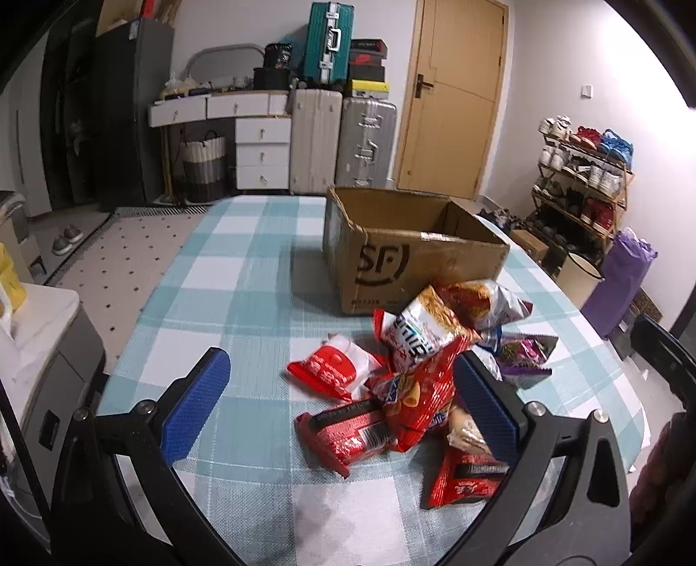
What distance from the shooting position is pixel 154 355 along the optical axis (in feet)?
0.708

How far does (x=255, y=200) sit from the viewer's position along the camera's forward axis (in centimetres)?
55.9

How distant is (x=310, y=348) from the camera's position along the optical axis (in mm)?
259

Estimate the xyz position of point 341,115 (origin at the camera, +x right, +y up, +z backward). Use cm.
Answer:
(0.1, 97.5, -145.0)

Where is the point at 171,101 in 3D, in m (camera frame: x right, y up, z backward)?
(-1.057, 1.070, -1.154)

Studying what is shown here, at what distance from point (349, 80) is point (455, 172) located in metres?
1.345

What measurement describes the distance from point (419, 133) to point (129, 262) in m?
2.268

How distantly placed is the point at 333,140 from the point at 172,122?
1.053 meters

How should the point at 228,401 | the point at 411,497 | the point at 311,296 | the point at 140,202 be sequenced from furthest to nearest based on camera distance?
the point at 140,202 > the point at 311,296 > the point at 228,401 > the point at 411,497

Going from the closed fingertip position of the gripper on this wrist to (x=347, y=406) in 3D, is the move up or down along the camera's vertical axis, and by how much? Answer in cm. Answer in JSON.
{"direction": "down", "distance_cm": 6.4}

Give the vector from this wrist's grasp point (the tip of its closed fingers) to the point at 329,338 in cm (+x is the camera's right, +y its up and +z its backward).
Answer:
(-1.2, -3.3, -14.0)

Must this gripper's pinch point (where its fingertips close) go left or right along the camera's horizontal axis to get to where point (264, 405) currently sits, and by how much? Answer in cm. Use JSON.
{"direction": "left", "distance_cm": 6.4}

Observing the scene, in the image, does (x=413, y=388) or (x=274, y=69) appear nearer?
(x=413, y=388)

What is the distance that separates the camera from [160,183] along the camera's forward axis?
161.7 centimetres

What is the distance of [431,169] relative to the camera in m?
2.186

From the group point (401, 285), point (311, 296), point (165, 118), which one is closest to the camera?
point (401, 285)

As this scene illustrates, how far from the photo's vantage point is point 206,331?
255 millimetres

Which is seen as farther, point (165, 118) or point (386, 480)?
point (165, 118)

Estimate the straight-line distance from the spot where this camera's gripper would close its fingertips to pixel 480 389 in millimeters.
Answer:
71

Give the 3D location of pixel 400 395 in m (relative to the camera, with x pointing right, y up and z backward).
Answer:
(0.040, -0.082, -0.165)

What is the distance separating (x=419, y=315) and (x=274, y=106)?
5.311 ft

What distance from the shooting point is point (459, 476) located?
0.140 meters

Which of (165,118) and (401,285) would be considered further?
(165,118)

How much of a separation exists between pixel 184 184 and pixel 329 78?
4.049ft

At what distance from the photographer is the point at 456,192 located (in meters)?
2.346

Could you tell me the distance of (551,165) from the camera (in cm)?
116.9

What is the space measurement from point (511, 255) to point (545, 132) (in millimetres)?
1491
